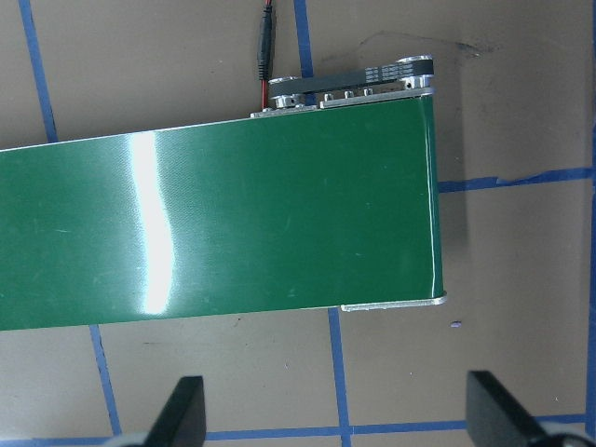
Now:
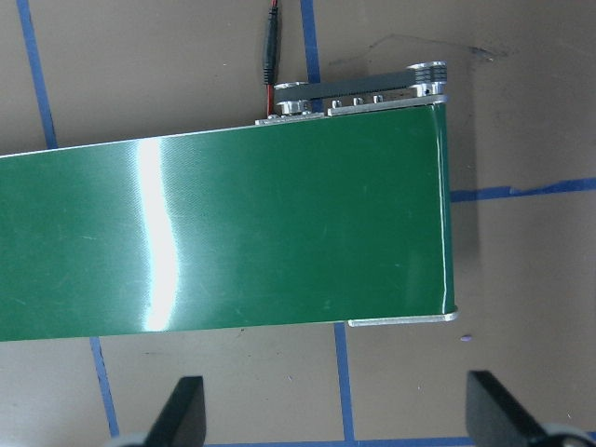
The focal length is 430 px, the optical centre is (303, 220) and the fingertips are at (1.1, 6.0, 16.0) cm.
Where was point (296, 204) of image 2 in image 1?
[290, 193]
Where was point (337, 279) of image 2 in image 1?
[330, 265]
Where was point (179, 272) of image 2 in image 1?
[174, 261]
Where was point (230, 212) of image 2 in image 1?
[225, 202]
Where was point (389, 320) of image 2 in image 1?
[381, 305]
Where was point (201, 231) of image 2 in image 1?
[196, 221]
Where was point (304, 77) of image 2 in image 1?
[297, 72]
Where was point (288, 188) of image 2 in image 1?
[282, 178]
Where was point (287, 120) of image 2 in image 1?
[281, 113]
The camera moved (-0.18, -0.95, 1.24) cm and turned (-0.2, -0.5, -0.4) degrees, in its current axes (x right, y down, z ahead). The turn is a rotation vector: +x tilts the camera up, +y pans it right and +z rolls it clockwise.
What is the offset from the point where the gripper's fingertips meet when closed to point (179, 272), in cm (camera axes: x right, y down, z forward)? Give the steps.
In image 1: (174, 261)
Lens distortion: small
Without the rotation = (174, 261) rotated by (0.2, 0.5, 0.4) degrees = (178, 258)
Parallax in y = 258 - 272 = -14 px
Pixels from centre = 258 - 220 = 38 px
Depth = (focal length * move down - pixels from centre * move ahead) / parallax = (430 * (-0.95) - 38 * 1.24) / (-14) = (-408.5 - 47.12) / (-14) = -455.62 / (-14) = 32.5 cm
Right of the camera = (x - centre x) * depth / focal length = (179 - 303) * 32.5 / 430 = -9.4 cm
Down from the camera = (y - centre y) * depth / focal length = (272 - 220) * 32.5 / 430 = 3.9 cm
From the fingertips = (right, down, depth) - fingertips = (-9.4, 3.9, 32.5) - (1.1, 6.0, 16.0) = (-10.5, -2.1, 16.5) cm
Would the fingertips close on that exact spot? no
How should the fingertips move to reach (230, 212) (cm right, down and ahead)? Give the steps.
In image 1: (225, 202)
Lens distortion: small
Without the rotation = (225, 202) rotated by (0.2, 0.5, 0.4) degrees = (229, 200)
Parallax in y = 200 - 212 = -12 px
Pixels from centre = 200 - 220 = -20 px
Depth = (focal length * move down - pixels from centre * move ahead) / parallax = (430 * (-0.95) - (-20) * 1.24) / (-12) = (-408.5 - (-24.8)) / (-12) = -383.7 / (-12) = 32.0 cm
Right of the camera = (x - centre x) * depth / focal length = (230 - 303) * 32.0 / 430 = -5.4 cm
Down from the camera = (y - centre y) * depth / focal length = (212 - 220) * 32.0 / 430 = -0.6 cm
From the fingertips = (right, down, depth) - fingertips = (-5.4, -0.6, 32.0) - (1.1, 6.0, 16.0) = (-6.5, -6.6, 16.0) cm
Would the fingertips close on that exact spot? no
